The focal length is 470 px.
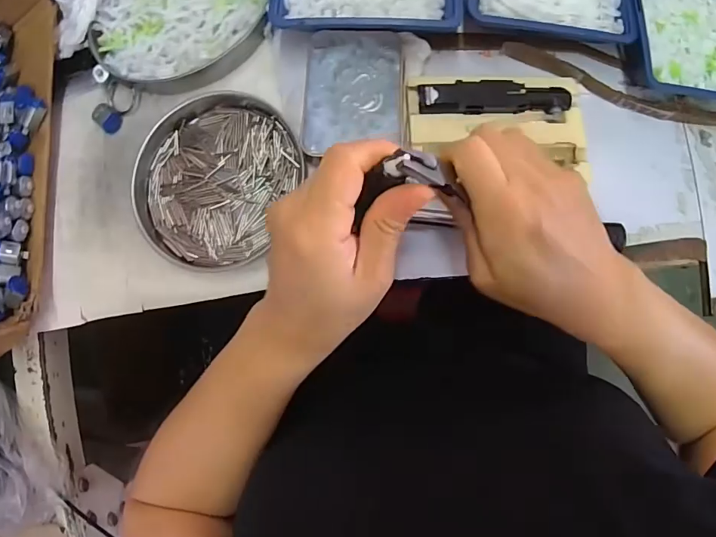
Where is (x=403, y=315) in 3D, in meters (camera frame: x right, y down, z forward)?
(0.095, 0.099, 0.979)

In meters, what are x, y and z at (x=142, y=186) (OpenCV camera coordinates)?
(-0.176, -0.062, 0.345)

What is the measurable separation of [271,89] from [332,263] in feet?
0.717

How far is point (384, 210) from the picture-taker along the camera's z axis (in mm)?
216

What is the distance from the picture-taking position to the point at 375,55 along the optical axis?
347mm

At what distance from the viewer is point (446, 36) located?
351mm

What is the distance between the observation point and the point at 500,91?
1.031 ft

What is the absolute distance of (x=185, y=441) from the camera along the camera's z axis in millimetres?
270

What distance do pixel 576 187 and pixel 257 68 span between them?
10.70 inches

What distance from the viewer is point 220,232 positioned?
341 millimetres

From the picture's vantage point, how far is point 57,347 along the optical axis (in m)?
0.377

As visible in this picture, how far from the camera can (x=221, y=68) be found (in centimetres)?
34.7

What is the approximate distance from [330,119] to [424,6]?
114mm

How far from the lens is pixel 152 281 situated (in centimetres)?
34.4

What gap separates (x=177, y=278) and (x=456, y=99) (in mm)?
253

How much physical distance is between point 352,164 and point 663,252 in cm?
28.9

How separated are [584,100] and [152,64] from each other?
372 millimetres

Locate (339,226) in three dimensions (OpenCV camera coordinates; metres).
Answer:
(-0.008, -0.019, 0.206)
